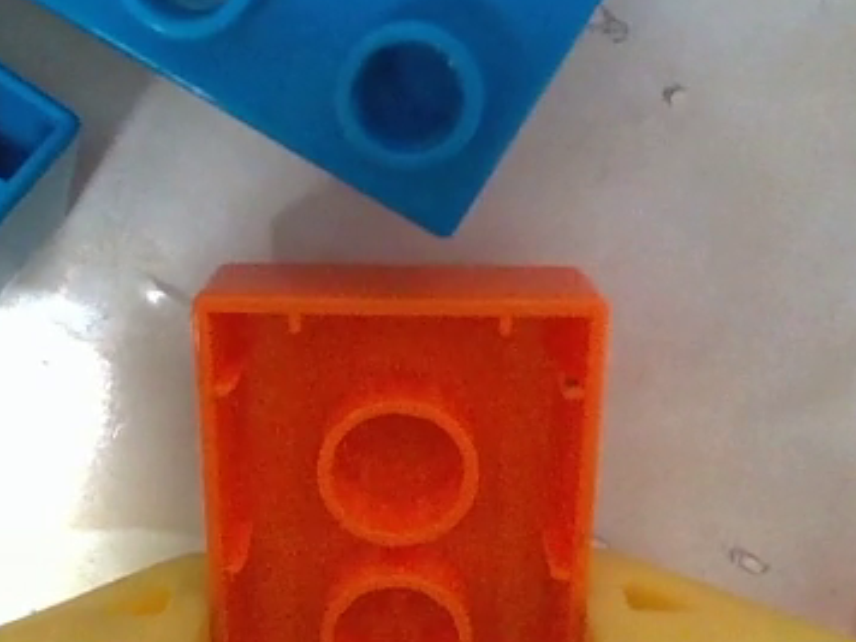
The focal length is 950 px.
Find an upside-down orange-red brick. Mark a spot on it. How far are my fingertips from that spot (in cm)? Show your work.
Where the fingertips would meet: pixel (389, 603), depth ≈ 9.3 cm
Upside-down orange-red brick: pixel (397, 477), depth ≈ 8.0 cm
Ahead = object depth - fingertip depth = 8.0 - 9.3 = -1.3 cm
Right of the fingertips ≈ 0.1 cm
Down from the fingertips ≈ -1.6 cm
Distance = √(ahead² + right² + down²) = √((-1.3)² + 0.1² + (-1.6)²) = 2.1 cm
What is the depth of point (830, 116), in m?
0.080
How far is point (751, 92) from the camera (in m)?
0.080
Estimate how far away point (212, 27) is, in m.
0.060
